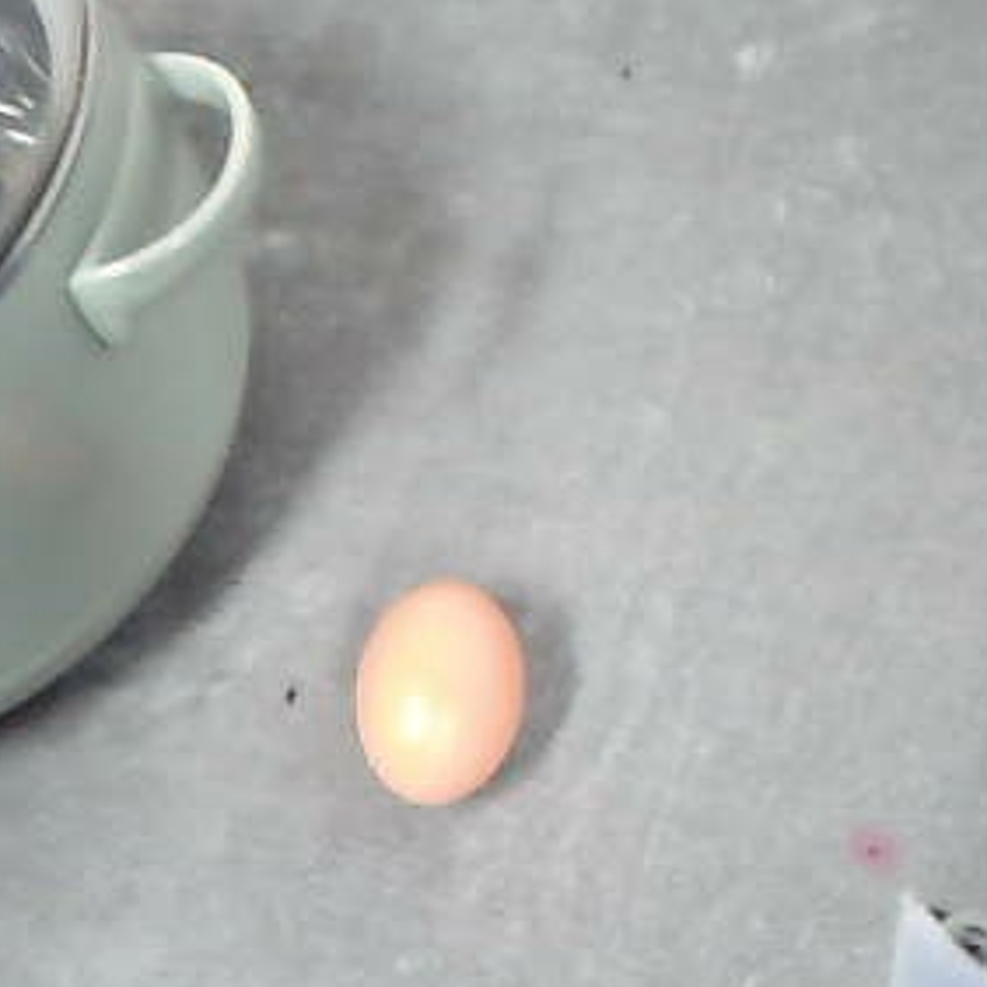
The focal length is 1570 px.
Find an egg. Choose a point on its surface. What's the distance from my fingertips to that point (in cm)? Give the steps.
Where the fingertips would meet: at (390, 940), depth ≈ 13.4 cm
Egg: at (439, 691), depth ≈ 38.4 cm
Forward = object depth - fingertip depth = 38.4 - 13.4 = 25.0 cm
Right of the fingertips ≈ 1.2 cm
Down from the fingertips ≈ -1.2 cm
Distance = √(forward² + right² + down²) = √(25.0² + 1.2² + (-1.2)²) = 25.1 cm
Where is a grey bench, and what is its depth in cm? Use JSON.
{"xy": [925, 330], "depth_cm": 43.8}
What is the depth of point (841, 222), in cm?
46.1
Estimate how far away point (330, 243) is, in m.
0.502
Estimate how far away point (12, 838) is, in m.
0.432
